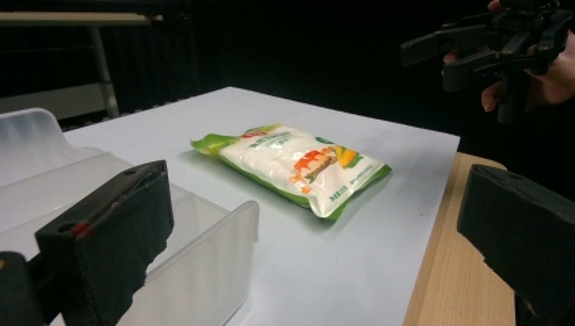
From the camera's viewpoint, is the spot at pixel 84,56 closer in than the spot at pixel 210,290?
No.
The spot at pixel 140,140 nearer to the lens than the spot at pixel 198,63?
Yes.
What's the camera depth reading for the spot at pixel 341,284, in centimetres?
About 21.6 cm.
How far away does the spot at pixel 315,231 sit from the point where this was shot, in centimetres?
About 26.7 cm.
